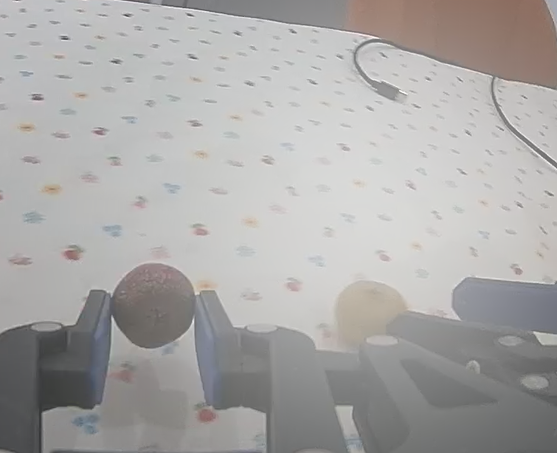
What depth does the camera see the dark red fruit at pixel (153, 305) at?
Roughly 14.2 centimetres.
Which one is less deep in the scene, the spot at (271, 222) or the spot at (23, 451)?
The spot at (23, 451).
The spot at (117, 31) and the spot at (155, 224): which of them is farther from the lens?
The spot at (117, 31).
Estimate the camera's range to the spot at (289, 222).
Roughly 25.9 centimetres.
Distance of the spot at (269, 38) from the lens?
Roughly 43.4 centimetres.
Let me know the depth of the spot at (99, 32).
Roughly 35.8 centimetres.
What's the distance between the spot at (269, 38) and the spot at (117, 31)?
Roughly 12.7 centimetres.
